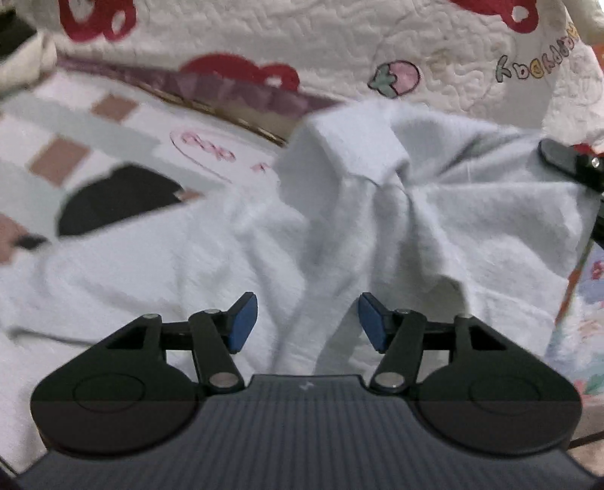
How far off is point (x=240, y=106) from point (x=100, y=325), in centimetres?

Approx. 36.8 centimetres.

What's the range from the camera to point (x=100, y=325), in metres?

Approx. 0.181 metres.

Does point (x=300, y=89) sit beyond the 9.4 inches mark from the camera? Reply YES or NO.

YES.

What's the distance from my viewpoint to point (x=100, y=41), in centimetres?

Approx. 30.8 centimetres.

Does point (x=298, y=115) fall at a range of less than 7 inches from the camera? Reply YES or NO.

NO.

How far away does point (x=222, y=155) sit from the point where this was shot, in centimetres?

Approx. 38.6 centimetres.

